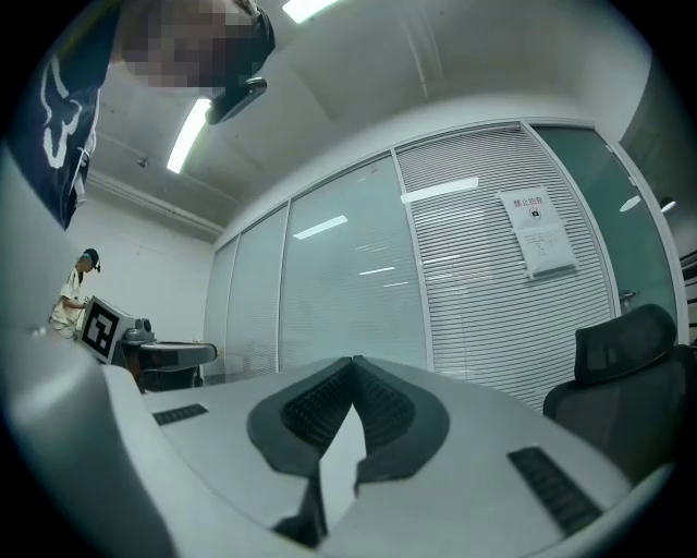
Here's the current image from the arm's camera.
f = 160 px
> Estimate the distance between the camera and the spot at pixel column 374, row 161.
Seen from the camera, the spot at pixel column 374, row 161 lies at a depth of 1.134 m.
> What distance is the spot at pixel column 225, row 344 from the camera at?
The spot at pixel column 225, row 344 appears at a camera distance of 1.641 m.
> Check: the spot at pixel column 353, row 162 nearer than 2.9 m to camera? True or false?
true
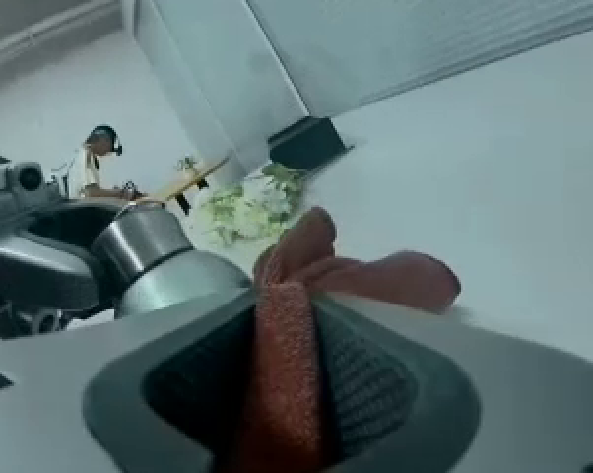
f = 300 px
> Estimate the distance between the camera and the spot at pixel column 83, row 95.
Seen from the camera, the spot at pixel column 83, row 95 lies at a depth of 2.416 m.
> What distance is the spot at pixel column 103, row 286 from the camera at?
The spot at pixel column 103, row 286 appears at a camera distance of 0.130 m.
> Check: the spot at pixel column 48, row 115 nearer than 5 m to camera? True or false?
true
